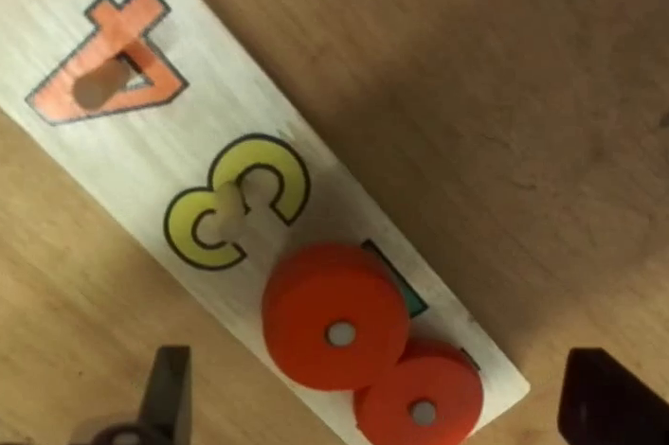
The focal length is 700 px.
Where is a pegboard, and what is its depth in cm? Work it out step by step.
Position in the image: (141, 153)
Edges: (118, 220), (263, 71)
Span in pixels = √((263 − 118)² + (220 − 71)²) = 208 px
Real span ≈ 5.5 cm
Depth = focal length × real span / span in pixels = 700 × 5.5 / 208 = 18.5 cm
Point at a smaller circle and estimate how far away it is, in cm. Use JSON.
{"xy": [421, 404], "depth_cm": 19.0}
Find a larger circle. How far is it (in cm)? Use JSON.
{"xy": [335, 319], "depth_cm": 16.7}
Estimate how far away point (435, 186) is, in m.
0.192
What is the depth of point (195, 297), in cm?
19.2
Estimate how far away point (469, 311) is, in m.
0.207
